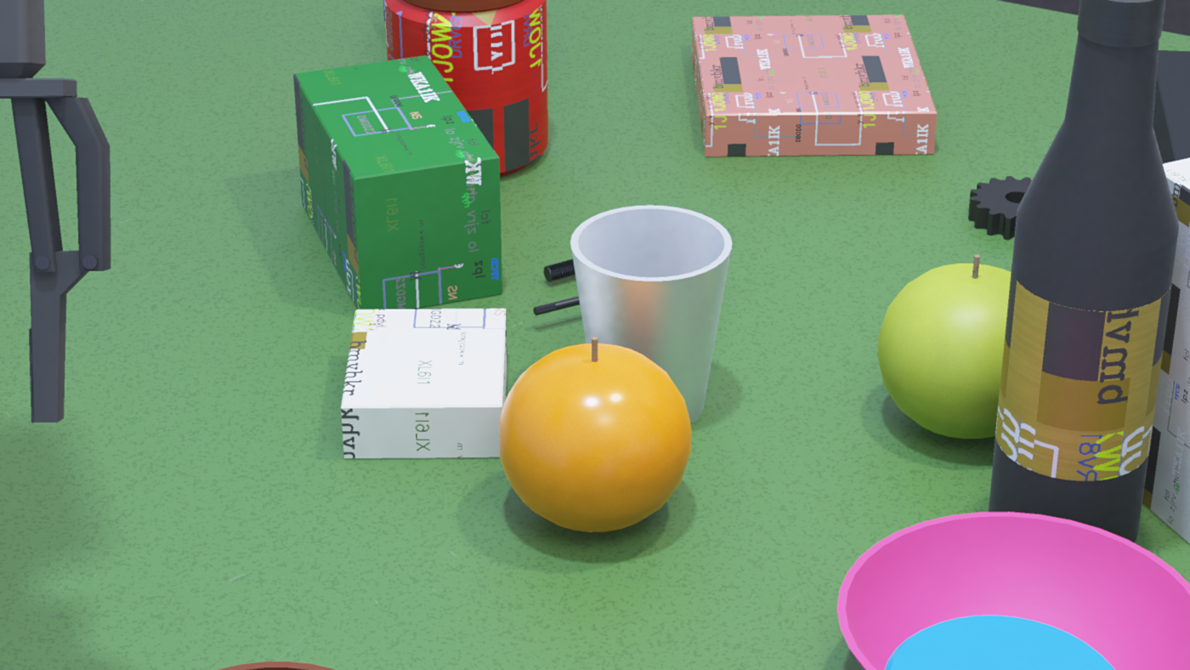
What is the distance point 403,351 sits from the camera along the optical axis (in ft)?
3.44

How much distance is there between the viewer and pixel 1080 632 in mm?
911

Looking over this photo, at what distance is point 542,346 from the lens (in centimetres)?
110.6

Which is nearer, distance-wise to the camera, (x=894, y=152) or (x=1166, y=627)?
(x=1166, y=627)

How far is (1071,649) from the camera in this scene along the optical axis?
27.65 inches

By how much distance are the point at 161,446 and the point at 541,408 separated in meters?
0.19

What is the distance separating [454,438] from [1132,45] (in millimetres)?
329

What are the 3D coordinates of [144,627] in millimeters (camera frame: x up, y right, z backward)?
(-111, -171, -924)

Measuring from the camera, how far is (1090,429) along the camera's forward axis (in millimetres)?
926

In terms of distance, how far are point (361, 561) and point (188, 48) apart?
0.53m

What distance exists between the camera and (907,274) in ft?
3.82

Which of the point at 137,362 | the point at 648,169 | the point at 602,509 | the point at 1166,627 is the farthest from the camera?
the point at 648,169

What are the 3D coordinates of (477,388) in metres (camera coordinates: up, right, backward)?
(-0.023, -0.049, -1.023)

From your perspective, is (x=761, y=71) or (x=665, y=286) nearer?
(x=665, y=286)

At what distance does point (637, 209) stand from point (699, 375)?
77 millimetres

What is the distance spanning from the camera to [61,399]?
0.79 m

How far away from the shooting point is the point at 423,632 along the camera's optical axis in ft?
3.02

